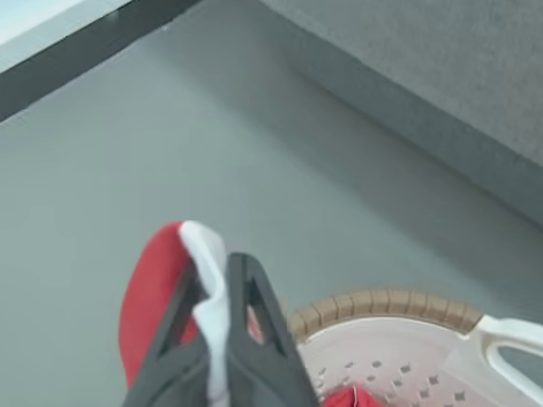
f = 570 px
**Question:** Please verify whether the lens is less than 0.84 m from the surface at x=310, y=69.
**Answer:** Yes.

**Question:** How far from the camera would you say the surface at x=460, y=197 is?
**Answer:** 44.2 cm.

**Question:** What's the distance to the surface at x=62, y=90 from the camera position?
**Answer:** 49.3 cm.

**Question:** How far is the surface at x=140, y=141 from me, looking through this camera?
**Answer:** 46.3 cm.

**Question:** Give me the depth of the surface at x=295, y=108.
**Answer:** 49.1 cm.

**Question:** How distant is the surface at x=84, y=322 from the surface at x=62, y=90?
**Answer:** 23.2 cm.

